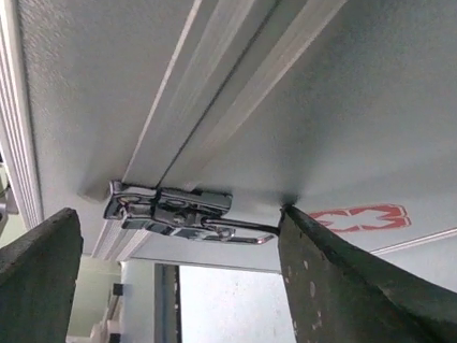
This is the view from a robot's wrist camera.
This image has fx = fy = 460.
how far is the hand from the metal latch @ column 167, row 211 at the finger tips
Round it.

About 0.01 m

